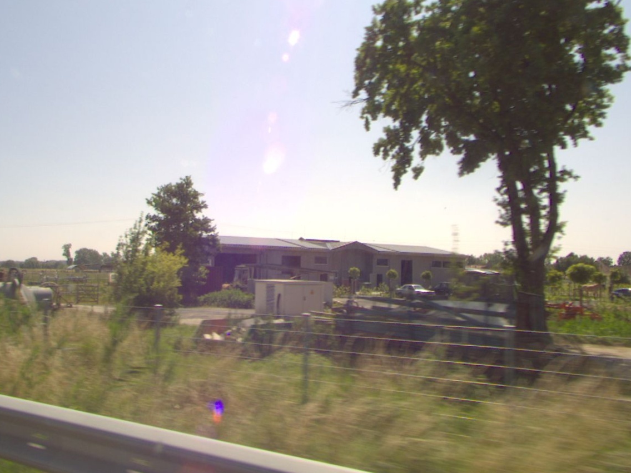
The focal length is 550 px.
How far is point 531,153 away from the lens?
801 inches

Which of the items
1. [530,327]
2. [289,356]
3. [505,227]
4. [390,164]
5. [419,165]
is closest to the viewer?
[530,327]

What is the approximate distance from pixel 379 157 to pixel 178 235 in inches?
733

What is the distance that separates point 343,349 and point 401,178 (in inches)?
572

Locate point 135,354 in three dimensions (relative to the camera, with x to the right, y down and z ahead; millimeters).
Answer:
(-3035, 1923, 8852)

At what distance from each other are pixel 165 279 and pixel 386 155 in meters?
11.5

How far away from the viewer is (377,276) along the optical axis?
81.3m

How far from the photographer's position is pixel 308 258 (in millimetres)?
71802

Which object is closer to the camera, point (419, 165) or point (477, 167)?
point (477, 167)

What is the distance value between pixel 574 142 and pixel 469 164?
4177 millimetres

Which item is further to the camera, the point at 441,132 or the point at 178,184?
the point at 178,184

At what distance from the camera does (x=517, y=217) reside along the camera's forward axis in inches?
906

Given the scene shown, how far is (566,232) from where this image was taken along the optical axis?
2166 cm

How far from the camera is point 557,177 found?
71.1 feet

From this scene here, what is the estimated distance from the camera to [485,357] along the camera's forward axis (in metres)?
12.7

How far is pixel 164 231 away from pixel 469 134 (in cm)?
2133

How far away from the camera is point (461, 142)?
86.8ft

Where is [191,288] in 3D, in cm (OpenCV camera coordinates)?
(-911, 366, 3920)

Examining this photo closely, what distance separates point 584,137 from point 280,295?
14.2 metres

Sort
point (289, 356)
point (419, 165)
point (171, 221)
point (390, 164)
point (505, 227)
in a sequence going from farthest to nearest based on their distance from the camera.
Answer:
point (171, 221), point (419, 165), point (390, 164), point (505, 227), point (289, 356)

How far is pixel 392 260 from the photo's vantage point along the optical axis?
7939cm

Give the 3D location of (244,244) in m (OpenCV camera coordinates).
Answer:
(-8.93, 0.91, 67.77)

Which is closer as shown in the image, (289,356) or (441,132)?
(289,356)
